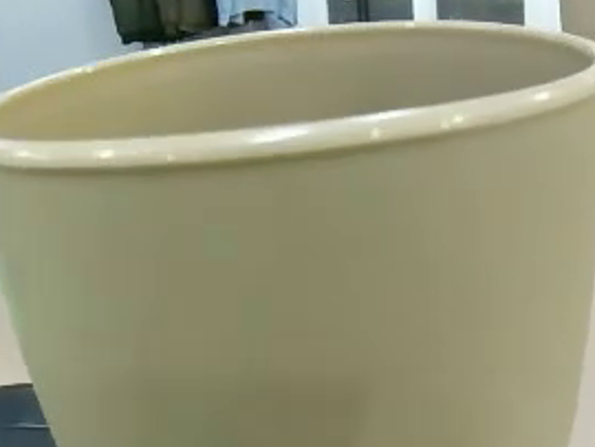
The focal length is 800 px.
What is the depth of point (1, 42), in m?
3.789
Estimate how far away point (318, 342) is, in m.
0.066
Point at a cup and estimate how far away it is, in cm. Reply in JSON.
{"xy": [322, 406], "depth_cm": 7.0}
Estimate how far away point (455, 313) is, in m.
0.068
